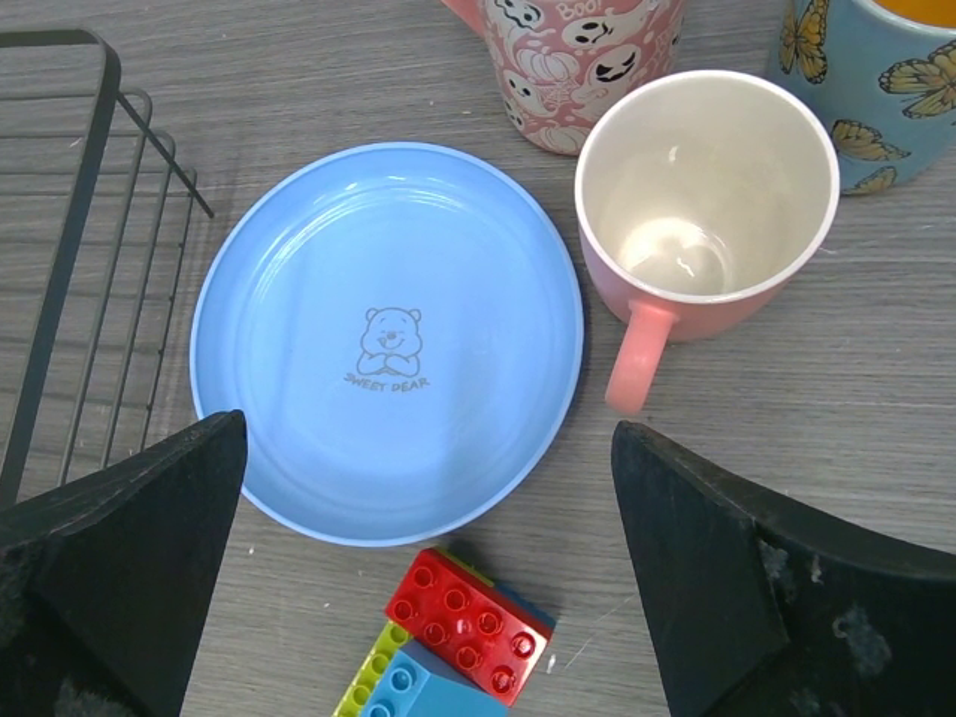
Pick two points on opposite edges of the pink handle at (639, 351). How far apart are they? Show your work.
Actual span ≈ 3.8 cm
Opposite edges: (619, 412), (654, 307)
Span in pixels = √((654 − 619)² + (412 − 307)²) = 111 px
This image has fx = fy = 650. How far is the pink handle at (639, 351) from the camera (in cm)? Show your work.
Distance from the camera = focal length × actual span ÷ span in pixels = 650 × 3.8 ÷ 111 = 22.3 cm
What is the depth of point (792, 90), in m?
0.253
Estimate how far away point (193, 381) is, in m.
0.328
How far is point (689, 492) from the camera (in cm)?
10.5
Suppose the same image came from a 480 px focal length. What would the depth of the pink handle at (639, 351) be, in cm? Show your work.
Distance from the camera = focal length × actual span ÷ span in pixels = 480 × 3.8 ÷ 111 = 16.4 cm
